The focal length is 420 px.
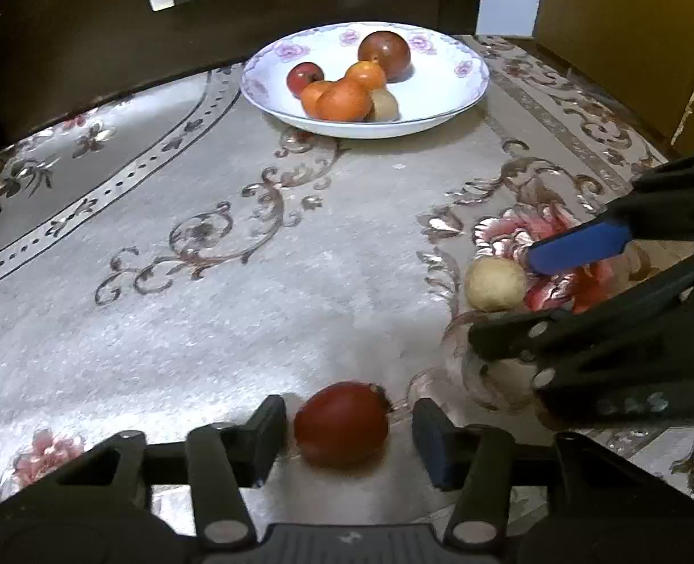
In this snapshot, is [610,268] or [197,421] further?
[610,268]

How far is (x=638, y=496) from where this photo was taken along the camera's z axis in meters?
0.058

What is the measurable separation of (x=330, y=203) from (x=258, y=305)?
0.076m

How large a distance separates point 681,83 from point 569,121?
0.491 metres

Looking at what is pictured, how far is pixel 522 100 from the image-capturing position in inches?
12.02

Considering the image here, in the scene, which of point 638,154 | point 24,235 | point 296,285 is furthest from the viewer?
point 638,154

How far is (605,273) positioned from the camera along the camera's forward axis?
0.644ft

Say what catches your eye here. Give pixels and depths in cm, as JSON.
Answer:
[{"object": "red fruit", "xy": [342, 423], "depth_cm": 13.3}, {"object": "cloth-covered table", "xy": [233, 312], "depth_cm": 19.4}, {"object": "white flowered plate", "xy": [437, 101], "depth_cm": 28.7}]

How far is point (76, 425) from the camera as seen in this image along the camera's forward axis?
156 millimetres

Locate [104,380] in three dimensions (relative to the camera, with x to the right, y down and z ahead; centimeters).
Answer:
(-11.3, 4.4, 17.1)

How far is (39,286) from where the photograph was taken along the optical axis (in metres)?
0.205

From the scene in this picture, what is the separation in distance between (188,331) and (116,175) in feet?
0.509

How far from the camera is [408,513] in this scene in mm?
138

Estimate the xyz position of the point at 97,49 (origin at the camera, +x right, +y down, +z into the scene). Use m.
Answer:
(-0.213, -0.204, 0.277)

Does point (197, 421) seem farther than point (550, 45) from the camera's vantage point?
No

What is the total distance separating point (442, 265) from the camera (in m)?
0.207

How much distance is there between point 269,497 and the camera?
0.468ft

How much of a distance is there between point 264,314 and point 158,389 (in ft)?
0.197
